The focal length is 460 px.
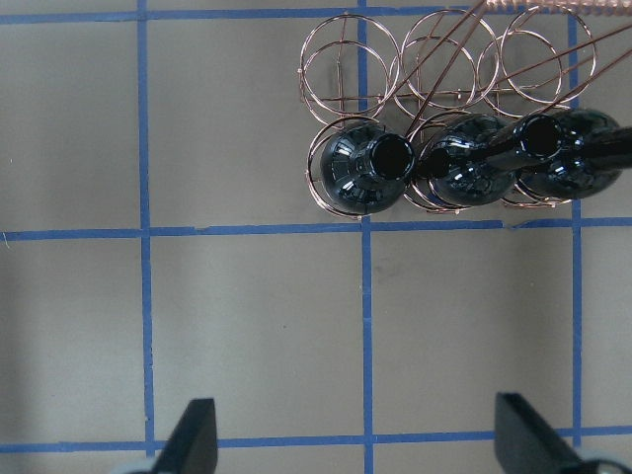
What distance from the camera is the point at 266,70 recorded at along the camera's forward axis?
50.0cm

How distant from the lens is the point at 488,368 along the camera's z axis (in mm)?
514

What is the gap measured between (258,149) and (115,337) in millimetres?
262

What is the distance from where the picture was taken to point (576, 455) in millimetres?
113

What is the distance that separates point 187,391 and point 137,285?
0.426 feet

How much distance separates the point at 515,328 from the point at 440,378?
10.2 cm

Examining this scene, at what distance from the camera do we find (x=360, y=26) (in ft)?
1.65

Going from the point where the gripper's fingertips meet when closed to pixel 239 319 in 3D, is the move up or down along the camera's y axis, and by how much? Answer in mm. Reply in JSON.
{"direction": "down", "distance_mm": 35}

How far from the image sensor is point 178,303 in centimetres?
50.6

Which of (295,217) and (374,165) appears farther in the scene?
(295,217)

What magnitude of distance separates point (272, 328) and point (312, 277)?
7.2 centimetres

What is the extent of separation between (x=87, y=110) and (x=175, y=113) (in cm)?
9.6

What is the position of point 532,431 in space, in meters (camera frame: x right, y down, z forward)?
(0.056, 0.052, 0.120)

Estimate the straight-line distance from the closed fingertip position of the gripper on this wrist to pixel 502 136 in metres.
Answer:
0.20

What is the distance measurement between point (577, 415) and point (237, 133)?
1.632ft

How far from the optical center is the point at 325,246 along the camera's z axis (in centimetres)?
50.7

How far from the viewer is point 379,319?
510 millimetres

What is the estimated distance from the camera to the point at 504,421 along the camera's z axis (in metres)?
0.14

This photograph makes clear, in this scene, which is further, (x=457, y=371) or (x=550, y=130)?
(x=457, y=371)

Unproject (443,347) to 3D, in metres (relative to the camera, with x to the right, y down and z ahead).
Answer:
(0.137, 0.127, 0.512)

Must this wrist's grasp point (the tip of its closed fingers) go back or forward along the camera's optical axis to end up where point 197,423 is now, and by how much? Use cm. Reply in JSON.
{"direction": "back", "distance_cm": 3.3}

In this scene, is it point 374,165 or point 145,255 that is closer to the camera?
point 374,165

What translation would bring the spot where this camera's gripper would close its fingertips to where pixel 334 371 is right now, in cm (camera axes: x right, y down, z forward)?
(0.3, 9.4, 35.1)

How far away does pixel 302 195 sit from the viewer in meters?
0.51

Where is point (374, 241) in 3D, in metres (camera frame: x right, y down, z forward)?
(0.059, 0.008, 0.508)
